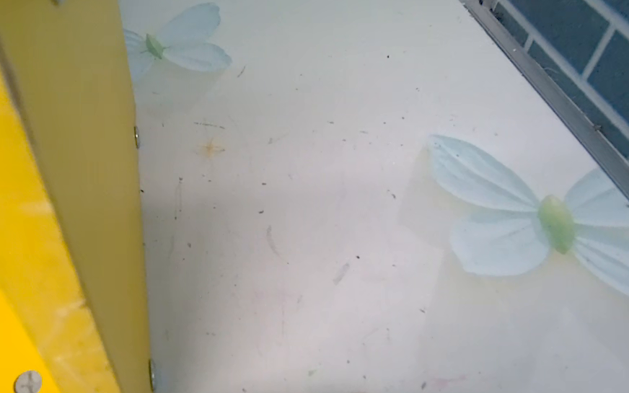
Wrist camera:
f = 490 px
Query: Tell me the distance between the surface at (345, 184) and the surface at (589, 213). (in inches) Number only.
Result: 4.2
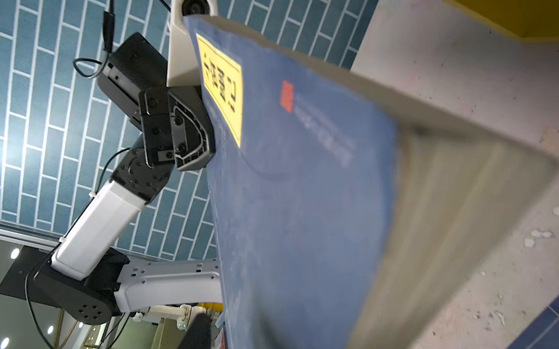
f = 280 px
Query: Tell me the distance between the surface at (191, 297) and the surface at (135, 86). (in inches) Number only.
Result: 11.6
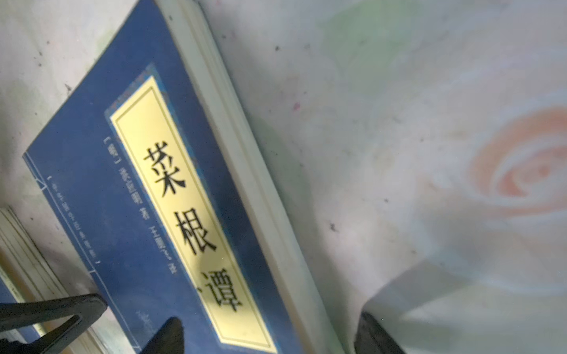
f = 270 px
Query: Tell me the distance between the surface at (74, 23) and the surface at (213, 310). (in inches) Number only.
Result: 4.7
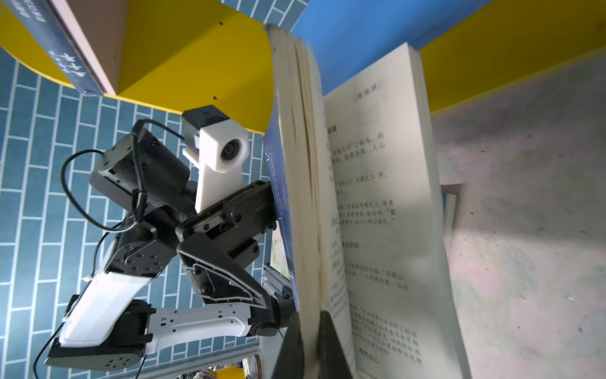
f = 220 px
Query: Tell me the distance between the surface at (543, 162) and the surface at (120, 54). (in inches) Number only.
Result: 20.9
